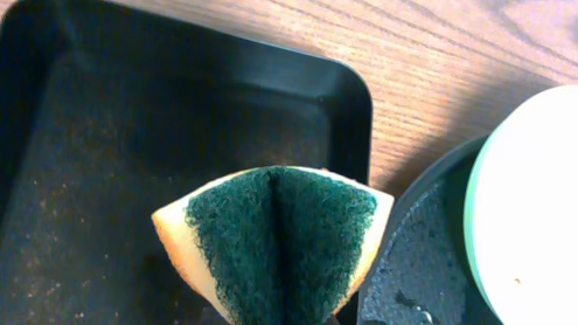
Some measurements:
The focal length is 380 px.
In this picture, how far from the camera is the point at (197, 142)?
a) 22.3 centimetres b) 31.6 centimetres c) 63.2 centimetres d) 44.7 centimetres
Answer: a)
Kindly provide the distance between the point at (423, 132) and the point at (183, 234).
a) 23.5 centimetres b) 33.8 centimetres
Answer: a)
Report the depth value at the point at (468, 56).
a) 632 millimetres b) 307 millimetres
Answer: b)
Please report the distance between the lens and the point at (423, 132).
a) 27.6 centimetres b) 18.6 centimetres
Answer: a)
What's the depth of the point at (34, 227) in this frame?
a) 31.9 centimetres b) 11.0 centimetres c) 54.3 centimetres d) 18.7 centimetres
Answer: d)
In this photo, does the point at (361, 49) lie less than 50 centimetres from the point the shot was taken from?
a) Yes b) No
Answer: a)
